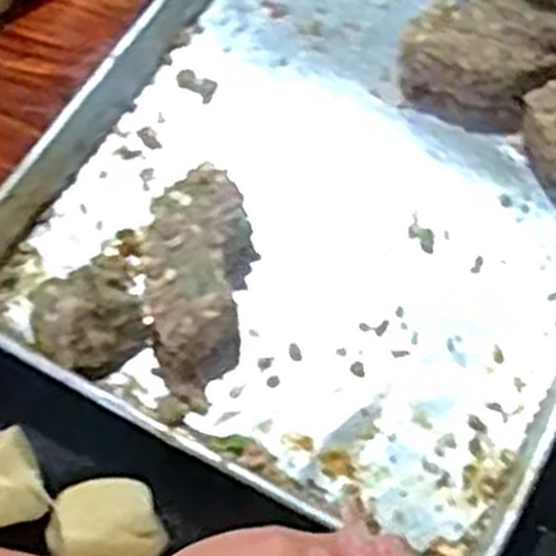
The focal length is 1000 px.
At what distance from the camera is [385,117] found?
762 millimetres

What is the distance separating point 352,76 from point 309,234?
14.2cm

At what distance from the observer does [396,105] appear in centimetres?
76.4

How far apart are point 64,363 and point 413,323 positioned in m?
0.23

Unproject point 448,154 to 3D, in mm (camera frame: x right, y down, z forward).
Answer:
(129, -94, 747)

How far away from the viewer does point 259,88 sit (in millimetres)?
787

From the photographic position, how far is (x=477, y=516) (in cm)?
62.6

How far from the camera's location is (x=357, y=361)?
677mm

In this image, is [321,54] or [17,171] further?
[321,54]

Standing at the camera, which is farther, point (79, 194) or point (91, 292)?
point (79, 194)

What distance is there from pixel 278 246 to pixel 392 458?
180 mm

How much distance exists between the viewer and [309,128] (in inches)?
30.33

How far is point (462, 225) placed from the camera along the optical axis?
72.0cm

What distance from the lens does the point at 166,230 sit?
0.67m

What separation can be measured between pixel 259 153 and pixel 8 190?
7.21 inches

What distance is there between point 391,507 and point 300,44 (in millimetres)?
381

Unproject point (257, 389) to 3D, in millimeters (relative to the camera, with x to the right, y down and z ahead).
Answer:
(-13, 74, 673)

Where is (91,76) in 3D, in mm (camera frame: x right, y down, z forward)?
(-136, -148, 746)

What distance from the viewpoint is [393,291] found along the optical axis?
2.289 ft

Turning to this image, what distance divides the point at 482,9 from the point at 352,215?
0.608ft

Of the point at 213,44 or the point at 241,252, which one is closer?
the point at 241,252
